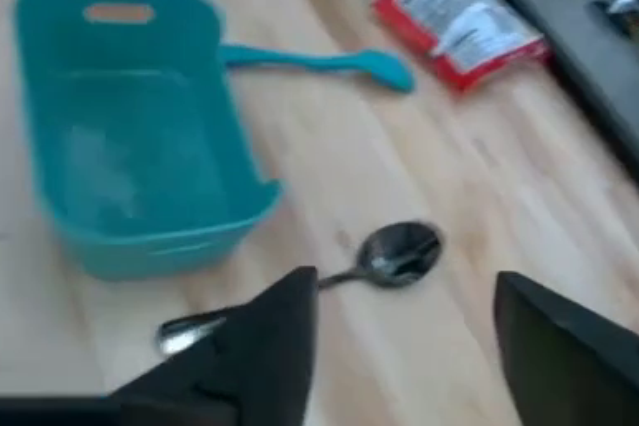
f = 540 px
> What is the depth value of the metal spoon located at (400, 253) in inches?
Roughly 12.5 inches.
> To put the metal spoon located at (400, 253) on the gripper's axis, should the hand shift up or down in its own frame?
Down.
